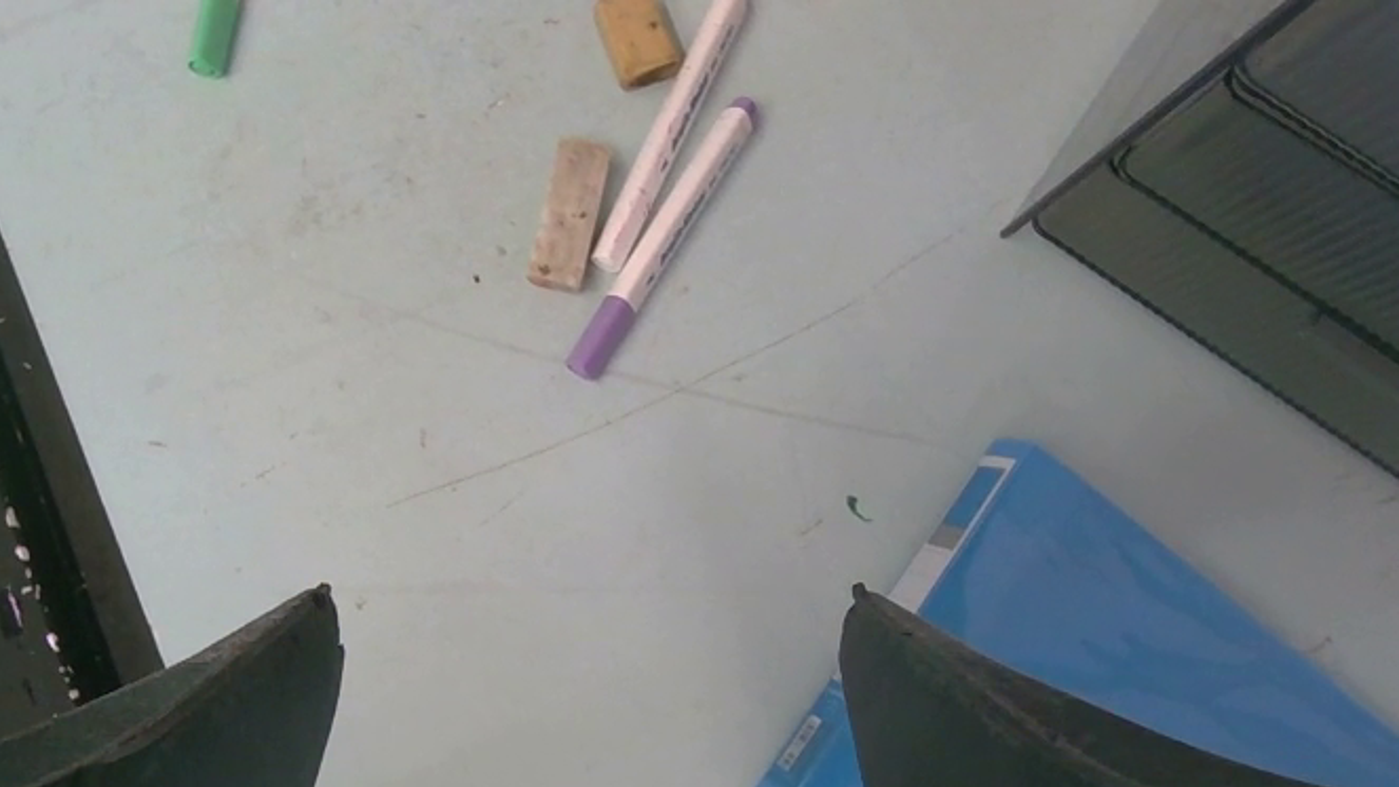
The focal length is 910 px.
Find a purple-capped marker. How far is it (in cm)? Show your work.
Pixel: (606, 328)
Edges: (578, 375), (748, 100)
Size in the image = √((748 - 578)² + (375 - 100)²) = 323 px
Physical size ≈ 12.1 cm
Depth = focal length × physical size / size in the image = 910 × 12.1 / 323 = 34.1 cm
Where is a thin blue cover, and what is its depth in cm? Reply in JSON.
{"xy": [1041, 579], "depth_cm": 32.0}
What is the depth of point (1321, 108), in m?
0.230
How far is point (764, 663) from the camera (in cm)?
32.9
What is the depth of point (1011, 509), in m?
0.320
